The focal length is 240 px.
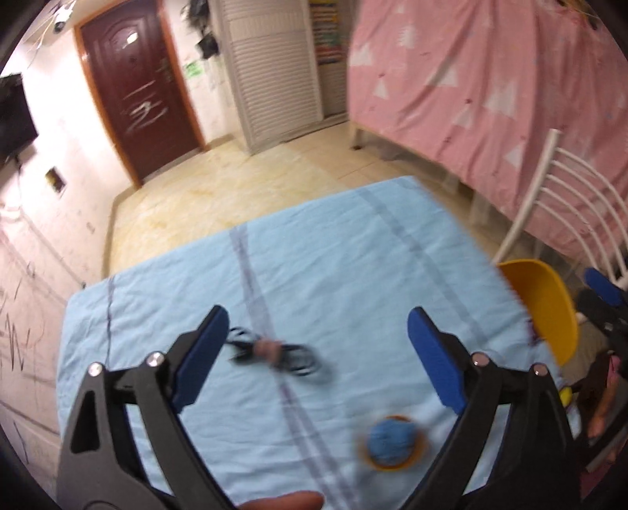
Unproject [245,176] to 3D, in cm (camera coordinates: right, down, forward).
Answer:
(-55.0, -54.7, 175.1)

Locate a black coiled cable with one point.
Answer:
(274, 352)

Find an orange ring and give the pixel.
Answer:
[392,441]

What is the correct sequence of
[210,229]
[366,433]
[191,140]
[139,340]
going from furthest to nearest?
[191,140] → [210,229] → [139,340] → [366,433]

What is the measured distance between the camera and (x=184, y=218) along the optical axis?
4.985 ft

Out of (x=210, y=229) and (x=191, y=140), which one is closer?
(x=210, y=229)

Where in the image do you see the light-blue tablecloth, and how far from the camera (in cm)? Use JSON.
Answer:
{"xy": [337, 267], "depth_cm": 23.3}

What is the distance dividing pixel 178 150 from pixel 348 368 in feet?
8.584

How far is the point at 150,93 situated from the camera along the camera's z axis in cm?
150.1

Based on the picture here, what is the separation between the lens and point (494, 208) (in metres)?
1.056

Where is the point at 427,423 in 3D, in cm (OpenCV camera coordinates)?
(8.0, 12.8, 12.8)

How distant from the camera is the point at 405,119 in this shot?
4.162ft

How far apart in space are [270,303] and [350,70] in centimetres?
175.3

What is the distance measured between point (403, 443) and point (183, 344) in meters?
0.134

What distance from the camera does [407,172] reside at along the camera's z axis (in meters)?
1.575

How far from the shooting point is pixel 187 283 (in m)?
0.235

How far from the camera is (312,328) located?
0.640ft

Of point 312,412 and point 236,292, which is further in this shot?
point 236,292

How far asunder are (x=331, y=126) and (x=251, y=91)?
899 mm

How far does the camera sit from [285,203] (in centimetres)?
148.3
